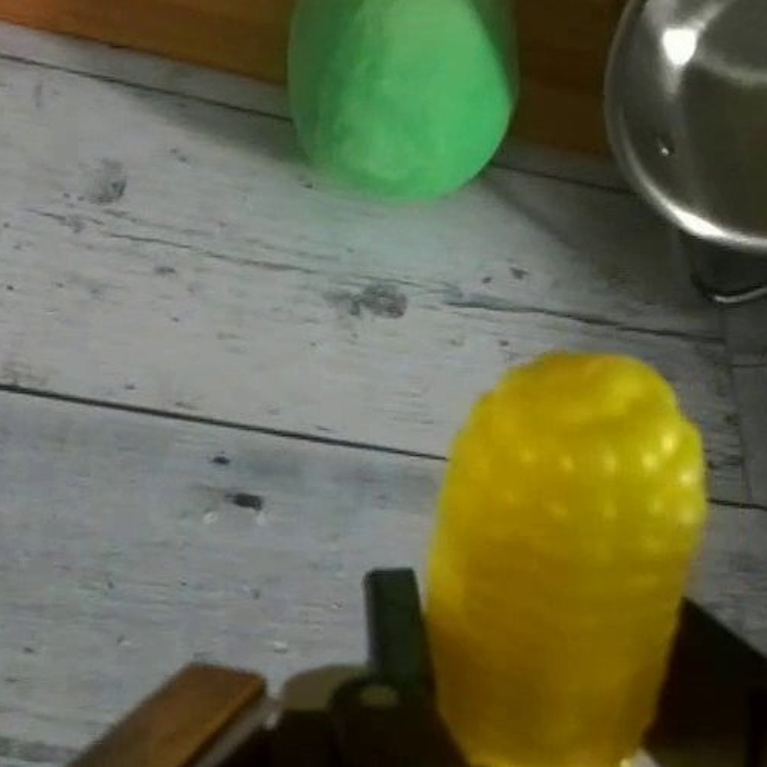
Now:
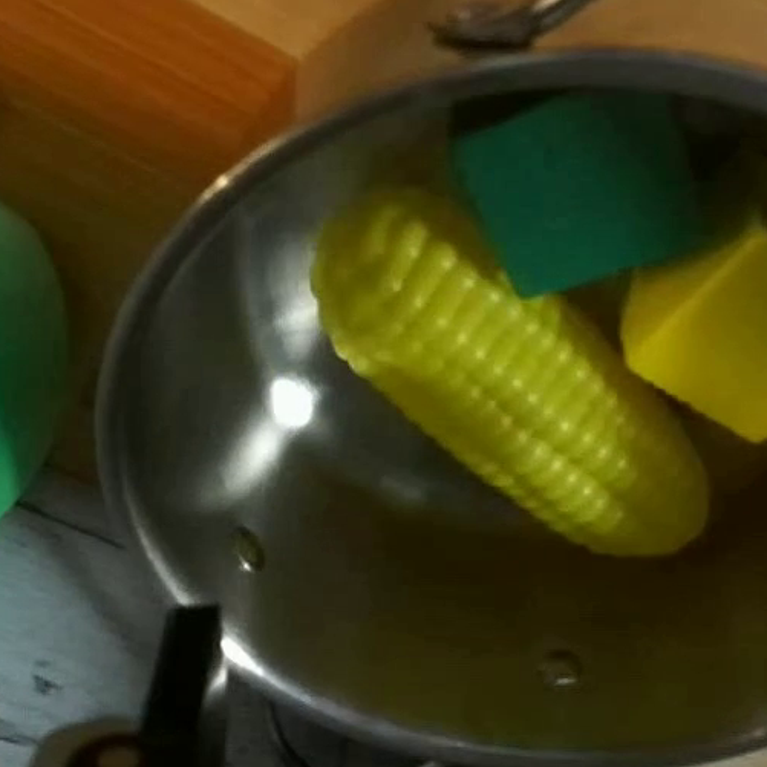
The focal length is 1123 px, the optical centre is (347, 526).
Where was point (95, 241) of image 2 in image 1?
out of view
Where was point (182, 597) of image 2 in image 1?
[660, 198]
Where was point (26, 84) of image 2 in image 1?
out of view
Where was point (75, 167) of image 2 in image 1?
out of view
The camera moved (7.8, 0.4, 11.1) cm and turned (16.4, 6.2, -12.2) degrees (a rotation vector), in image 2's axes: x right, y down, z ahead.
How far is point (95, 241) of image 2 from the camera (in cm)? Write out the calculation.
Match in image 1: out of view, so can't triangulate
Estimated depth: about 21.3 cm
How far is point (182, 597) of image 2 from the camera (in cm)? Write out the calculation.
Match in image 1: (660, 198)
Lens distortion: small
With the camera's turn undone = (660, 198) rotated by (-16.4, -6.2, 12.2) degrees = (550, 586)
Parallax in x = 550 - 182 = 368 px
Pixels from centre = 550 - 347 = 203 px
Depth = (focal length * move right - pixels from centre * move ahead) / parallax = (1123 * 7.8 - 203 * 11.1) / 368 = (8759.4 - 2253.3) / 368 = 6506.1 / 368 = 17.7 cm
